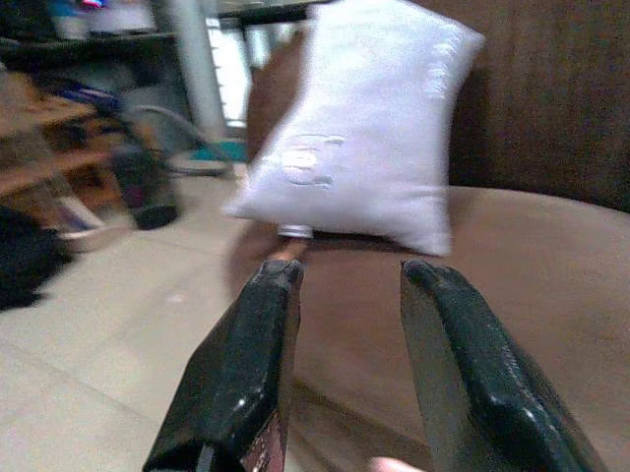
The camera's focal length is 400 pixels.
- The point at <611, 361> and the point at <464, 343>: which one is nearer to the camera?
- That's the point at <464, 343>.
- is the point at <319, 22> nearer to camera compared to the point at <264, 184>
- No.
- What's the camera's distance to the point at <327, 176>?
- 19.4 in or so.
